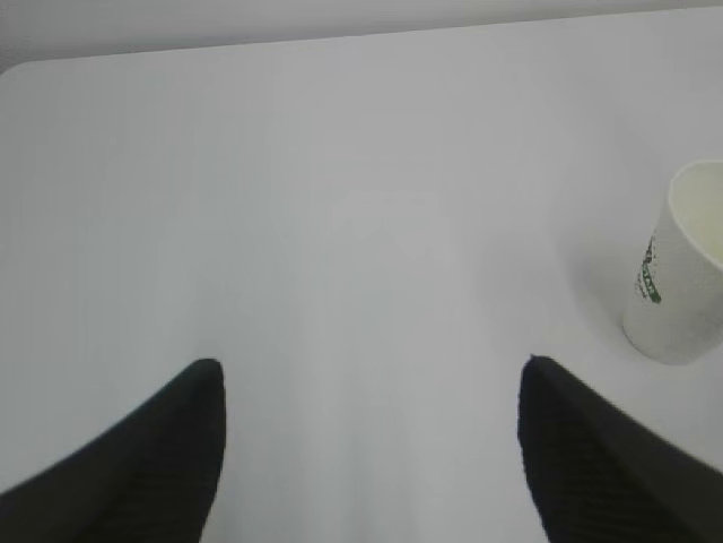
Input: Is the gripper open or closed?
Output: It is open.
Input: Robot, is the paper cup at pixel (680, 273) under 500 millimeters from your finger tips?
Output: yes
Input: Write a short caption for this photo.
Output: A white cup stands near the right edge of a plain pale surface, seen from a robot's gripper.
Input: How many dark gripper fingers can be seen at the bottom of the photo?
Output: Two dark gripper fingers are visible.
